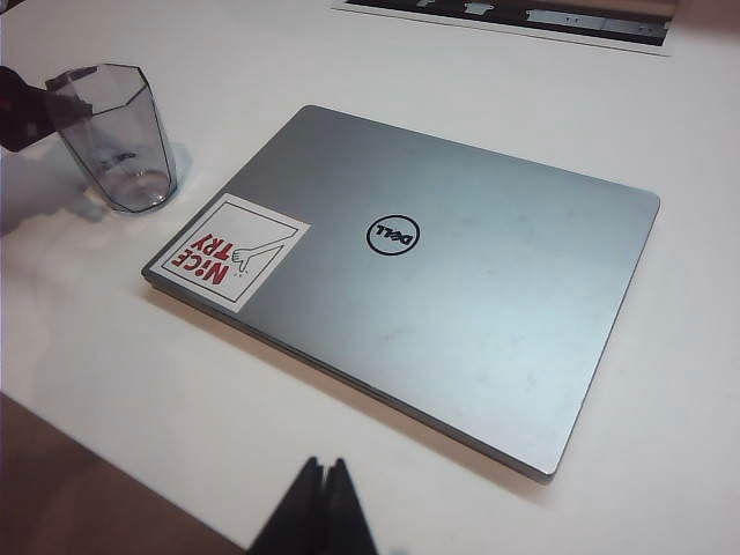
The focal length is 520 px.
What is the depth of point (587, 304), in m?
0.338
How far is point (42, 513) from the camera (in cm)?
32.1
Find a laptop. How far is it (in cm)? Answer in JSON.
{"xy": [448, 276], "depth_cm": 36.5}
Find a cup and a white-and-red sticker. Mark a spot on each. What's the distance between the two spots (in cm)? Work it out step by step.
Cup: pixel (111, 132), depth ≈ 40.7 cm
White-and-red sticker: pixel (224, 257), depth ≈ 40.4 cm
Difference in the image plane ≈ 13.0 cm
Depth difference = 40.7 − 40.4 = 0.3 cm
Straight-line distance = √(difference in the image plane² + depth difference²) = √(13.0² + 0.3²) = 13.0 cm
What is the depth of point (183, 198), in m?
0.483
